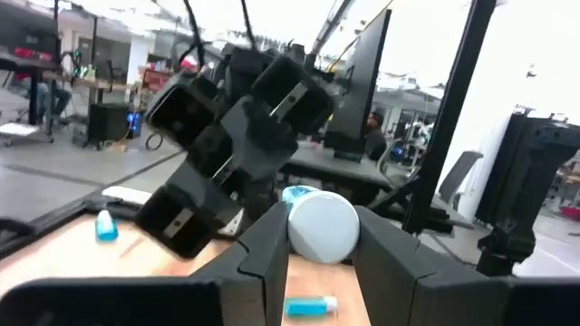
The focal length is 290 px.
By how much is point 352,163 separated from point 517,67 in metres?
3.304

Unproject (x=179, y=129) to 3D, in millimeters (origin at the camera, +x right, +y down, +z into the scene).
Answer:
(-93, -30, 242)

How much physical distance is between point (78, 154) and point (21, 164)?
61.1 centimetres

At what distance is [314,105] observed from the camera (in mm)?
242

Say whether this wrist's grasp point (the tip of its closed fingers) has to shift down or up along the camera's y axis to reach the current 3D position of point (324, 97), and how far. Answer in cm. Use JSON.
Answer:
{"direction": "up", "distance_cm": 7.5}

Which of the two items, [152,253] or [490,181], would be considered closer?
[152,253]

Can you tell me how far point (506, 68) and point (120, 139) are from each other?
4941 mm

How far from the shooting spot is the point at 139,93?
461.1 centimetres

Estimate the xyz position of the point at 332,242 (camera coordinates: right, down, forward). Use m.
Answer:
(0.012, 0.023, 0.089)

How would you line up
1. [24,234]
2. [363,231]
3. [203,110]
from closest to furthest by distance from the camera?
[363,231] < [203,110] < [24,234]

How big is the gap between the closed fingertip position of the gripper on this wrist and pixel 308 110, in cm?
14.9

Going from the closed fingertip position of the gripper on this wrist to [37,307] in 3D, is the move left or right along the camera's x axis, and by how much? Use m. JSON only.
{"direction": "left", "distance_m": 0.042}

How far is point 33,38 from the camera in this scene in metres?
3.135

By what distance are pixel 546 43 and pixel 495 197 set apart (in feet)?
5.833

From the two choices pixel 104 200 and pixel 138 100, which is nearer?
pixel 104 200

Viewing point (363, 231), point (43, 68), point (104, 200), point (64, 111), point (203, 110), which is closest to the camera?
point (363, 231)

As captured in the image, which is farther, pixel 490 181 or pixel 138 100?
pixel 138 100

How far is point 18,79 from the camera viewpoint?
141.01 inches

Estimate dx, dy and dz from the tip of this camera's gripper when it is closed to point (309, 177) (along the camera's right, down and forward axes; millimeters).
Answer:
(47, 23, 893)

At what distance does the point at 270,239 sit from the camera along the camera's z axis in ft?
0.251

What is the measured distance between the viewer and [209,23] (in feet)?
13.874

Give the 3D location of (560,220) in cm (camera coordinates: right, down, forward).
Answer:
(343.3, 70.3, 372.0)

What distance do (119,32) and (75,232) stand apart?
16.269 ft

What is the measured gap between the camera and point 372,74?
0.958 m

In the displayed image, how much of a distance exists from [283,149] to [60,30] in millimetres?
4389

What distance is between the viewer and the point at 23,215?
6.762 ft

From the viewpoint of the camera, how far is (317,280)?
58.8cm
